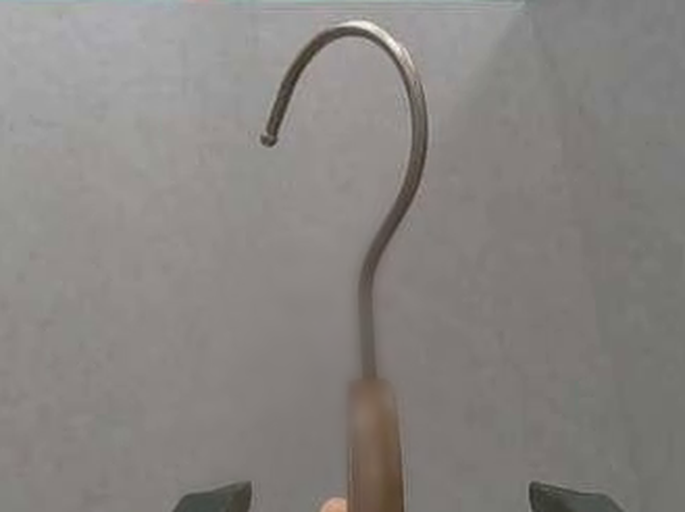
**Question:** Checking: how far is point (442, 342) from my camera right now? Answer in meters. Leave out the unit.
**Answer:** 1.59

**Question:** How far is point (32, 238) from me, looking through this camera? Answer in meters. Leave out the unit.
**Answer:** 1.45

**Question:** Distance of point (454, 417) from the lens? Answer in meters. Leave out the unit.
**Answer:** 1.55

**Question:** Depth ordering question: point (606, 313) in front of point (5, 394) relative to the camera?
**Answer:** No

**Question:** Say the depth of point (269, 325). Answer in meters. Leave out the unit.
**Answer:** 1.51

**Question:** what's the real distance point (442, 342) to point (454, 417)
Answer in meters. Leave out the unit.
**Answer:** 0.15

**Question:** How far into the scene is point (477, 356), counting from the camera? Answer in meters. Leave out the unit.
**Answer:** 1.60

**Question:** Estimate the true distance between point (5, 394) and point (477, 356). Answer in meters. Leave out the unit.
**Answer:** 0.87

